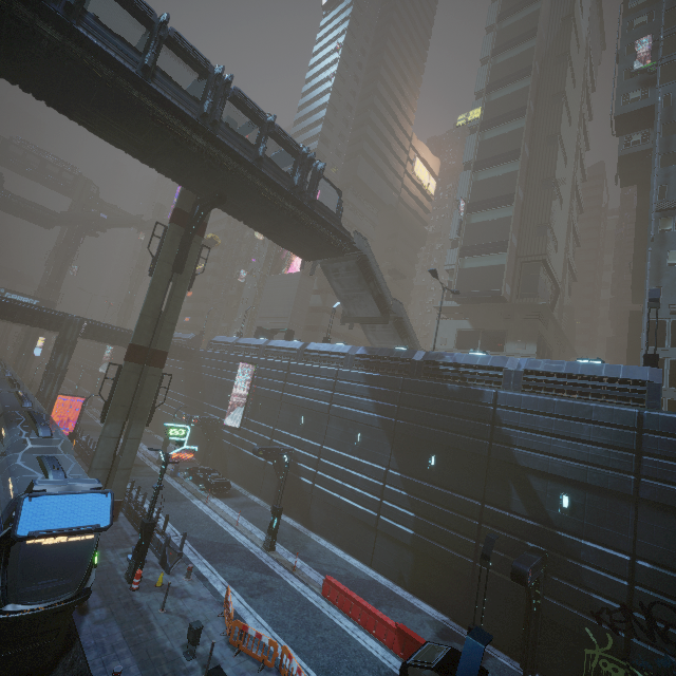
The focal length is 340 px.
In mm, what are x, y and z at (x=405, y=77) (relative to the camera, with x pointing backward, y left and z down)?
(-64250, -12750, -49493)

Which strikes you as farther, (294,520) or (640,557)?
(294,520)

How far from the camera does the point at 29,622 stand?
10.2m

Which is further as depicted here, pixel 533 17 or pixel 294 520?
pixel 533 17

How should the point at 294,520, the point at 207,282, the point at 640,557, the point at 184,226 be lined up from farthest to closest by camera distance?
1. the point at 207,282
2. the point at 294,520
3. the point at 184,226
4. the point at 640,557

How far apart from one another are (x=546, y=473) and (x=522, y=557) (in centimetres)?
423

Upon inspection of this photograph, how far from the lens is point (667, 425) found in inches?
553

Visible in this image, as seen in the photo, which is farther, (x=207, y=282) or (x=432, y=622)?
(x=207, y=282)

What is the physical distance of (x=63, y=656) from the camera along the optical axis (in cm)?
1122

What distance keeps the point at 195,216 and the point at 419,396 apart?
18278 millimetres

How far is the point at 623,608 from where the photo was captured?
13.5 m

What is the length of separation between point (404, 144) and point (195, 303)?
52.2 meters

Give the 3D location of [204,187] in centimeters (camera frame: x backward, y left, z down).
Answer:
(-2038, 805, -907)

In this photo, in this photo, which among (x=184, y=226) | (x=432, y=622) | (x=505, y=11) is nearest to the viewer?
(x=432, y=622)

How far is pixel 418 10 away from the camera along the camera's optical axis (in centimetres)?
6644

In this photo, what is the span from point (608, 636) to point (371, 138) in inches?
2503

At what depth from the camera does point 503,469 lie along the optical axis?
17.7 meters

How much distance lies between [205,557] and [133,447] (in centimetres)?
763

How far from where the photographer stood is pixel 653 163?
2884 centimetres

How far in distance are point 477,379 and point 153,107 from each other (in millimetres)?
21684

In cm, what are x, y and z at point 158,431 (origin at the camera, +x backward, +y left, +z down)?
(-4494, 2380, 1243)

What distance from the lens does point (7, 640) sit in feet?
32.4

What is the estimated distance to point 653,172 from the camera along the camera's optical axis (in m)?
28.7
